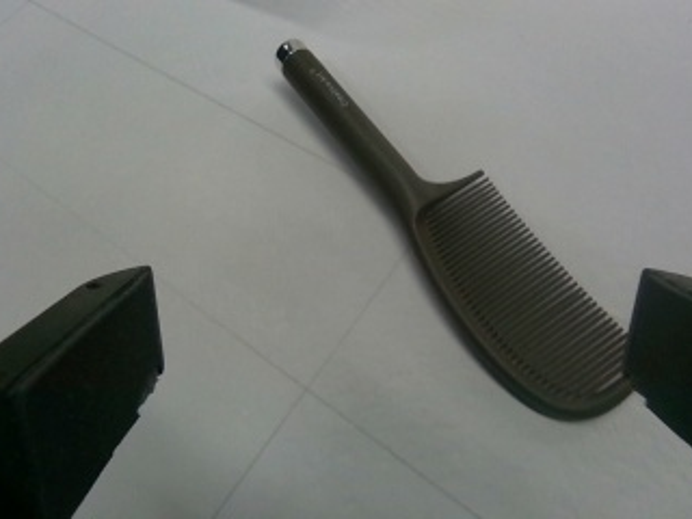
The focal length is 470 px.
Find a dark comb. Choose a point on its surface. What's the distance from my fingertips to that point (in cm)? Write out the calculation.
Where the fingertips would meet: at (384, 286), depth ≈ 11.2 cm
Dark comb: at (550, 340), depth ≈ 18.4 cm
Ahead = object depth − fingertip depth = 18.4 − 11.2 = 7.2 cm
Right of the fingertips ≈ 7.1 cm
Down from the fingertips ≈ 2.5 cm
Straight-line distance = √(ahead² + right² + down²) = √(7.2² + 7.1² + 2.5²) = 10.4 cm
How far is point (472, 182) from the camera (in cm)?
21.5
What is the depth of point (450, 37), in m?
0.257
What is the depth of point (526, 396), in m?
0.178
